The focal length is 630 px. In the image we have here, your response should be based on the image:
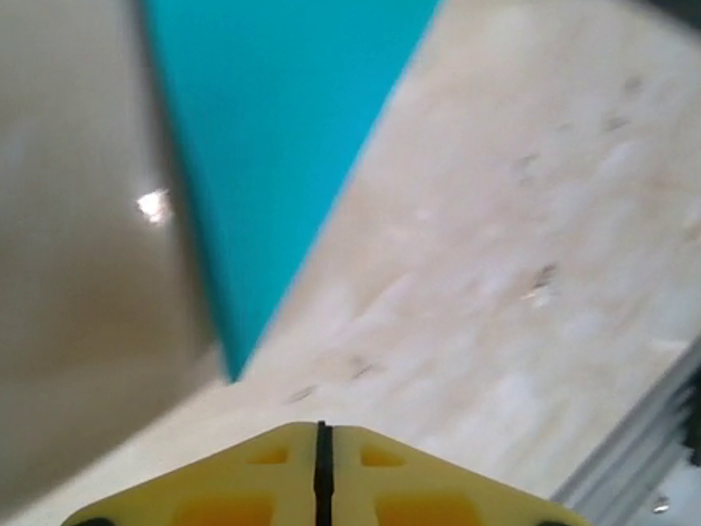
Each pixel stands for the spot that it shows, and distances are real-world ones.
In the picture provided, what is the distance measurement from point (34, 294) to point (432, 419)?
0.105 meters

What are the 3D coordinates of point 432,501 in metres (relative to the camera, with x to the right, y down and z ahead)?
(0.009, 0.027, 0.073)

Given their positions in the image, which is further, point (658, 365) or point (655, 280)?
point (658, 365)

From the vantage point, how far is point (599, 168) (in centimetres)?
16.6

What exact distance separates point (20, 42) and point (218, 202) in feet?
0.110

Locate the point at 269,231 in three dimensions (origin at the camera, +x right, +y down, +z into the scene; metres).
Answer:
(-0.013, -0.005, 0.098)

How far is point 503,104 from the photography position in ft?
0.419

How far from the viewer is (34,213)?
0.074m

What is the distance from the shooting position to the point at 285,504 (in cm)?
6.9

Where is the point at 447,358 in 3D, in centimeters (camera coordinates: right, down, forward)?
(2.3, 2.2, 15.1)

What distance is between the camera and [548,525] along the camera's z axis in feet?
0.215

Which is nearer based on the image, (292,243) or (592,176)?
(292,243)

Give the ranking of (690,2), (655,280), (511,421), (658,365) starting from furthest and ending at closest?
(658,365) → (655,280) → (511,421) → (690,2)

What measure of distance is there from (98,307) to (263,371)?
0.035 metres

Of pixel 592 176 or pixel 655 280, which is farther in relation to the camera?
pixel 655 280

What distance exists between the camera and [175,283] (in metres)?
0.092

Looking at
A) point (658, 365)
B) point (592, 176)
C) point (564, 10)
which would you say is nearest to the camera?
point (564, 10)

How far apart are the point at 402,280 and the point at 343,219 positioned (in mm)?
24

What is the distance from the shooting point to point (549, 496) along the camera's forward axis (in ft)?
0.769

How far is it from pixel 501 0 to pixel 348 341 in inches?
2.78

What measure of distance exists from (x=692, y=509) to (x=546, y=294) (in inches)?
13.08

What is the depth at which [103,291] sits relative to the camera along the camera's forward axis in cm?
8.5

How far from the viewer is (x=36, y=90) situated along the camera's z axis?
0.069 m
